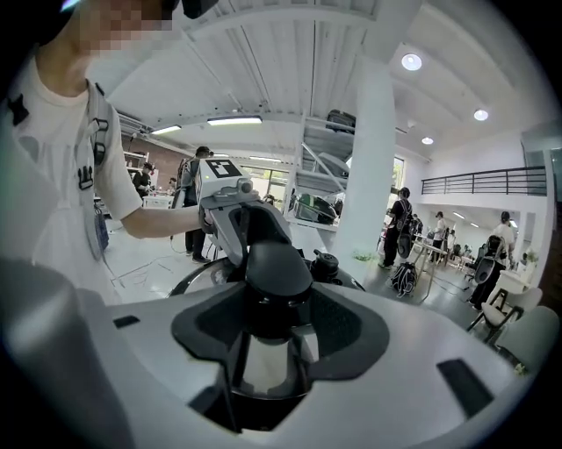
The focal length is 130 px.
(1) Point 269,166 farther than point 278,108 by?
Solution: 2.99 m.
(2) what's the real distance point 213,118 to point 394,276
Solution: 4.32 m.
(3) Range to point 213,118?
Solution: 2.20 m.
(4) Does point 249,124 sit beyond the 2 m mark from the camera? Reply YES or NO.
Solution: YES.
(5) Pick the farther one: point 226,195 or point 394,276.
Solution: Point 394,276.
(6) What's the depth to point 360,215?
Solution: 0.79 m.
